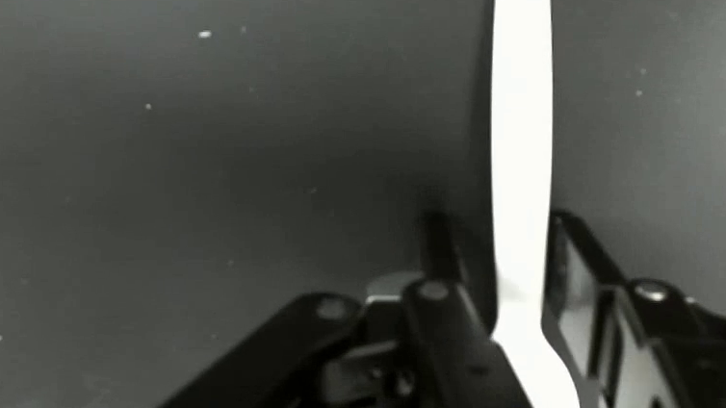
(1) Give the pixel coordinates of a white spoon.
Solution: (523,81)
